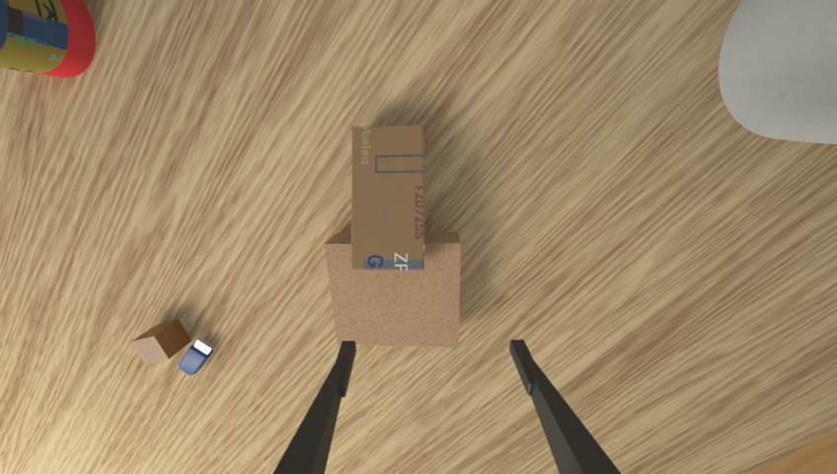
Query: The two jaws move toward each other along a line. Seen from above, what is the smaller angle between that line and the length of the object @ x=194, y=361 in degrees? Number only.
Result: 51
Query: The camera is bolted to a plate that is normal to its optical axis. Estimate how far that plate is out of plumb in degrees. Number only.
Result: 71
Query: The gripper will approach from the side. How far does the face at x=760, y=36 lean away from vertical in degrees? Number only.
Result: 4
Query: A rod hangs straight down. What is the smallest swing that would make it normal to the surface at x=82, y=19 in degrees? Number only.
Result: 90
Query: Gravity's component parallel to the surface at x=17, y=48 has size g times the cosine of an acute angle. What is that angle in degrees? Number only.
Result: 0
